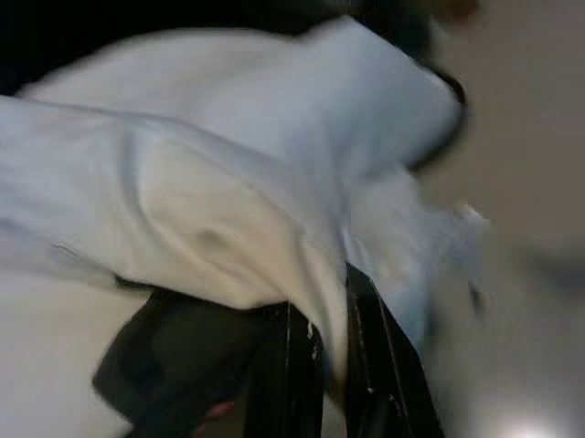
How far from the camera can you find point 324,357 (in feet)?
0.260

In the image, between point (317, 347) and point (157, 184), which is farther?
point (157, 184)

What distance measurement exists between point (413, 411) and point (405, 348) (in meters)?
0.013

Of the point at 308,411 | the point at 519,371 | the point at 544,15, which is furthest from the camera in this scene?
the point at 544,15

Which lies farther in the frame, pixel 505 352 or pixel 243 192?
pixel 505 352

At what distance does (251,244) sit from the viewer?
93mm

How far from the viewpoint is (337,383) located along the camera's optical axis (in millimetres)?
79

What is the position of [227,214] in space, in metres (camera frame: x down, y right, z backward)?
(-0.001, -0.018, -0.098)

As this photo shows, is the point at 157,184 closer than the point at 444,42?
Yes

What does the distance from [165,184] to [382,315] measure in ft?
0.230

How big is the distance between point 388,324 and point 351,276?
0.014 meters

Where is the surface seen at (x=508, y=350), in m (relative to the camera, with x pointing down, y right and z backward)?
(0.194, 0.314, -0.547)

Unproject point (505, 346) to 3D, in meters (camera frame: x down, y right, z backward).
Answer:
(0.189, 0.311, -0.551)

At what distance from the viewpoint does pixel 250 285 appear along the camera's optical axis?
94 millimetres

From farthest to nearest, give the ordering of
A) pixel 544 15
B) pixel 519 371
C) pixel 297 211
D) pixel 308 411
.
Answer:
1. pixel 544 15
2. pixel 519 371
3. pixel 297 211
4. pixel 308 411

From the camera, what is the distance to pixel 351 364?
77mm

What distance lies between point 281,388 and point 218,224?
46 millimetres

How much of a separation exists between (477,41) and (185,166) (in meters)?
1.004

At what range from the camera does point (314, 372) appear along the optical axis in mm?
75

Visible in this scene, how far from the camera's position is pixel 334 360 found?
7.9cm

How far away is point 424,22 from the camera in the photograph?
900mm

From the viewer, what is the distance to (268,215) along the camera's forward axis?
0.094 m
